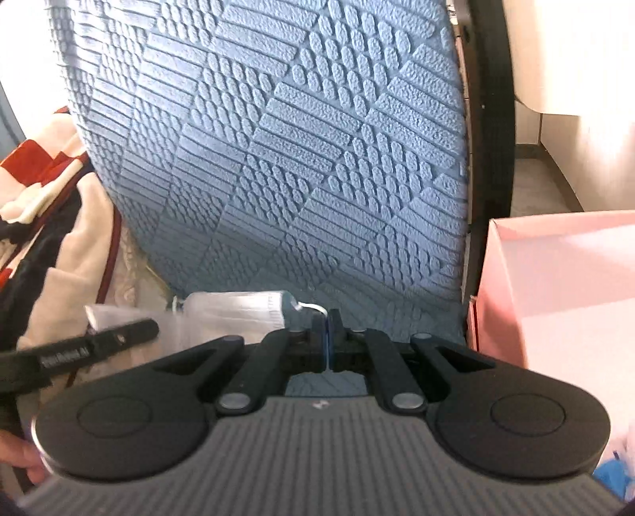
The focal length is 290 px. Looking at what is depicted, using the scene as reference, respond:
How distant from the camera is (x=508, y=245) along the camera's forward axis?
0.518 feet

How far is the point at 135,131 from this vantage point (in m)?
0.214

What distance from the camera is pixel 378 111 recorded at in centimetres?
15.9

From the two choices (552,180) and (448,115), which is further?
(552,180)

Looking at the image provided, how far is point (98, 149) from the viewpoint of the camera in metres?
0.228

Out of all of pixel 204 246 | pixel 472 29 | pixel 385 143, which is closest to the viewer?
pixel 472 29

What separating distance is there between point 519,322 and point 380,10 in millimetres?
171

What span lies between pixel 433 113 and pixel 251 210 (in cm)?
16.7

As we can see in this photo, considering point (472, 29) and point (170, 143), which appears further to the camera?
point (170, 143)

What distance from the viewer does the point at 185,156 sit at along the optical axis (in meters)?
0.221

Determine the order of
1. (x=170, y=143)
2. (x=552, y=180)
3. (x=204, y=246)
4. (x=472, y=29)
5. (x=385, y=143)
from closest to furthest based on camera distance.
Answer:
(x=472, y=29)
(x=385, y=143)
(x=170, y=143)
(x=204, y=246)
(x=552, y=180)

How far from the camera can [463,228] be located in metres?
0.188

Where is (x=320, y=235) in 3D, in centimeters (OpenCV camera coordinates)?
(-0.2, -0.7, 24.5)

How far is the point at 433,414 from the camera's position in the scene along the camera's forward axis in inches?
1.97

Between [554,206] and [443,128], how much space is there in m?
0.868

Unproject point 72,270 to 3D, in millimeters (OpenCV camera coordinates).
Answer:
(-275, 30, 234)

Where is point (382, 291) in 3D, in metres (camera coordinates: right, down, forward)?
(0.055, 0.044, 0.264)

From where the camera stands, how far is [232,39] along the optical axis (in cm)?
15.2

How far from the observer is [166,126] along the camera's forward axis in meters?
0.206

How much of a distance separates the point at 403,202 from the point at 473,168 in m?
0.055

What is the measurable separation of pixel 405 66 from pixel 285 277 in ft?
0.733

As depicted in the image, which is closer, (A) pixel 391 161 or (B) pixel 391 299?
(A) pixel 391 161

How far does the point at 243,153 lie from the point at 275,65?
0.073 metres
